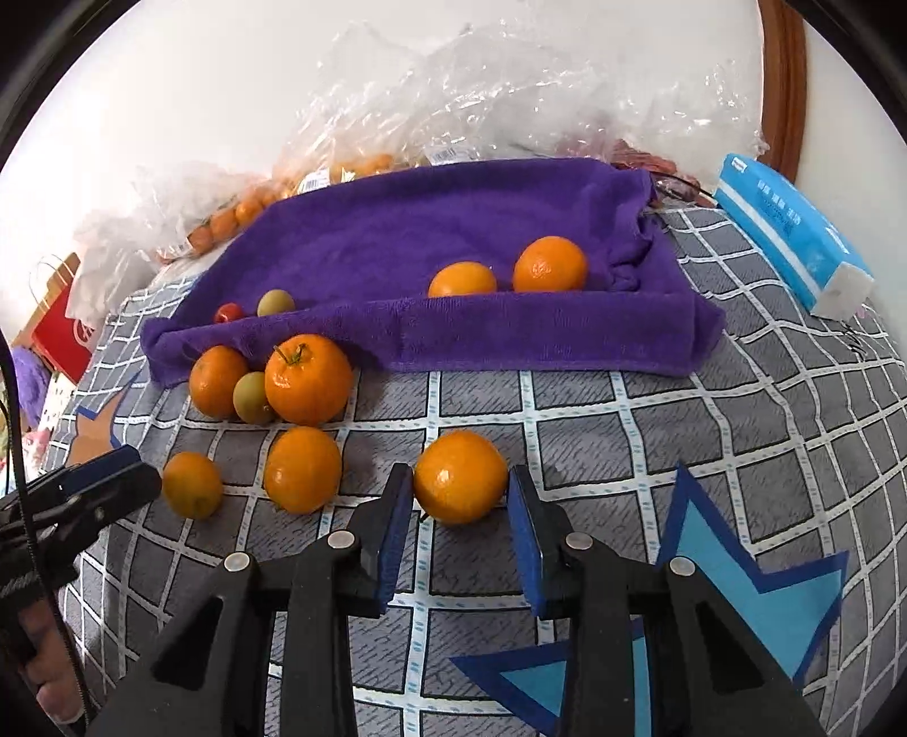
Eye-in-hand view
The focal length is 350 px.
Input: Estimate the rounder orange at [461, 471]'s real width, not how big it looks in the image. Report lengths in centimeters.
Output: It measures about 3.0 cm.
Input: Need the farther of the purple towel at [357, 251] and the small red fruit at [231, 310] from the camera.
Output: I think the purple towel.
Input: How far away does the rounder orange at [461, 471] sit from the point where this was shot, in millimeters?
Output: Close to 102 mm.
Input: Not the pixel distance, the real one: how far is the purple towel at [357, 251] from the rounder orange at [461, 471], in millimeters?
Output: Roughly 211 mm in a straight line.
